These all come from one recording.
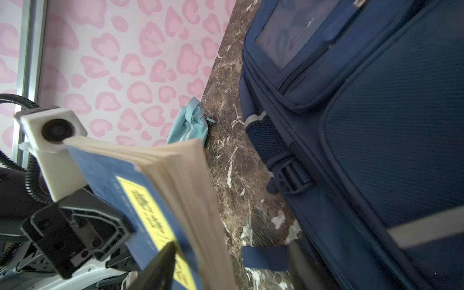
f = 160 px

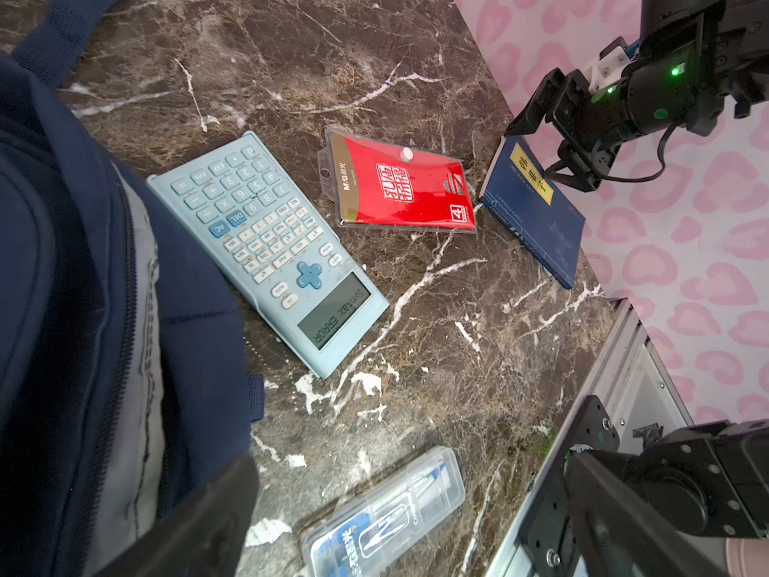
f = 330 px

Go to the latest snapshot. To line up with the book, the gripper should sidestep right.
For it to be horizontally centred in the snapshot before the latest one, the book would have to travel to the right.
